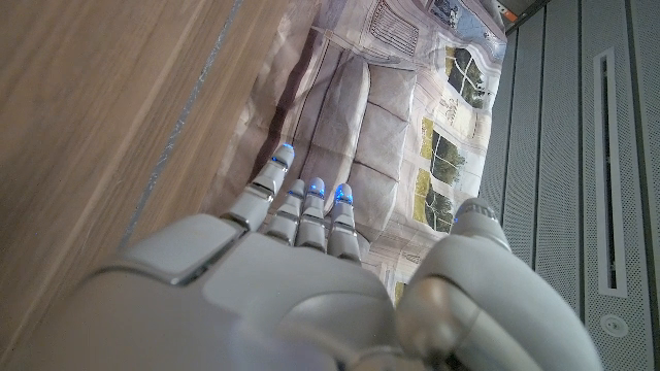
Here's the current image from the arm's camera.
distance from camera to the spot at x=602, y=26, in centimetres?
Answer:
The range from the camera to the spot at x=602, y=26 is 135.2 centimetres.
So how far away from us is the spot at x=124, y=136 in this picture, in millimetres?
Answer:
Measured from the camera, the spot at x=124, y=136 is 226 millimetres away.
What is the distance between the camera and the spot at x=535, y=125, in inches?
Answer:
In camera coordinates, the spot at x=535, y=125 has a depth of 60.0 inches.
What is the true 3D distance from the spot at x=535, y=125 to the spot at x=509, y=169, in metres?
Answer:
The spot at x=535, y=125 and the spot at x=509, y=169 are 0.300 metres apart.
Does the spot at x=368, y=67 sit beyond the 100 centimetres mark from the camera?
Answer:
no
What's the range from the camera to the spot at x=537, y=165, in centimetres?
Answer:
From where the picture was taken, the spot at x=537, y=165 is about 141.8 centimetres away.
